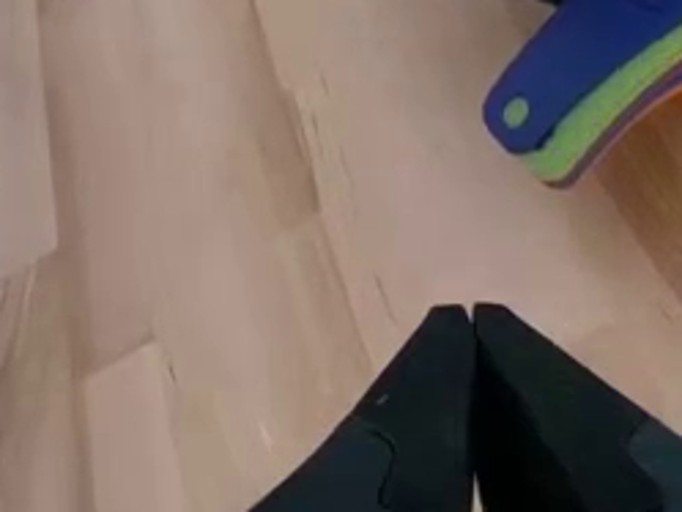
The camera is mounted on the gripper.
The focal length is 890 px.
The z-distance from the camera to the surface at (357, 447) is 3 in.
The camera sees the surface at (143, 99) at a depth of 19 in.
The surface at (414, 179) and the surface at (357, 447) are 12 in apart.
The depth gap between the surface at (560, 428) and the farther surface at (535, 242) is 11 in.
The vector from the surface at (535, 242) to the surface at (560, 428) has a length of 11 in.
From where the picture was taken, the surface at (45, 483) is about 16 in away.
The surface at (127, 488) appears at a camera distance of 15 in.
The surface at (414, 179) appears at a camera distance of 15 in.
